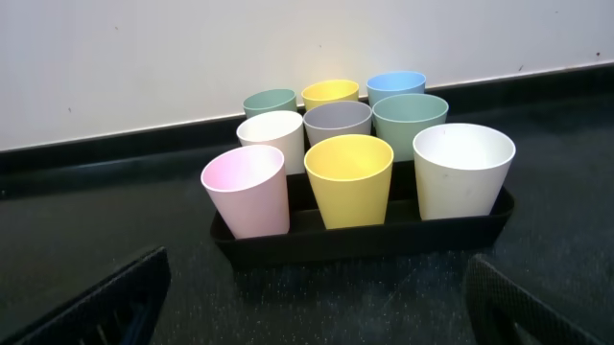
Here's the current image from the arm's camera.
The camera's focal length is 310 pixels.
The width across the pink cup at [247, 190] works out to 7.0 cm.
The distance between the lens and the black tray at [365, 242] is 27.4 cm.
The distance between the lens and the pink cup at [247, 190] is 25.7 cm.
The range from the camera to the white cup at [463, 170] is 23.7 cm.
